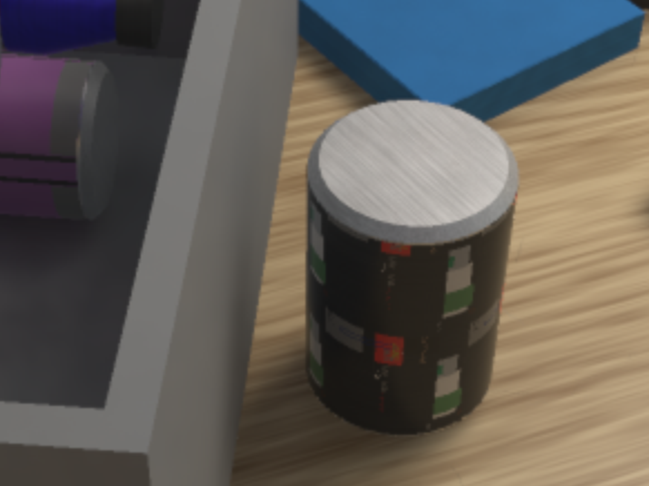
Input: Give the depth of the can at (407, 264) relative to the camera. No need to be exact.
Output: 0.54 m
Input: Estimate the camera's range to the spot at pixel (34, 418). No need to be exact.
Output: 0.40 m
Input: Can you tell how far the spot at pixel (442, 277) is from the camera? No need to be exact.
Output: 0.55 m
